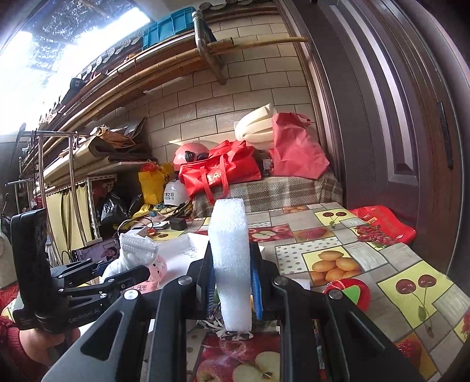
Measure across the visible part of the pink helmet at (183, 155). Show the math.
Real span: about 20.6 cm
Endpoints: (173, 162), (203, 144)
Span in pixels = sqrt((203 - 173)^2 + (162 - 144)^2) = 35 px
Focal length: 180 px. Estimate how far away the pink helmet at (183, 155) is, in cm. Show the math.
Distance from the camera = focal length * real span / span in pixels = 180 * 20.6 / 35 = 105.9 cm
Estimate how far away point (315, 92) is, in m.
0.82
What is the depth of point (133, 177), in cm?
123.2
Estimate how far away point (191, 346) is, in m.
0.17
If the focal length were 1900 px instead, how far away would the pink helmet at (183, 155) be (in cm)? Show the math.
Distance from the camera = focal length * real span / span in pixels = 1900 * 20.6 / 35 = 1118.3 cm
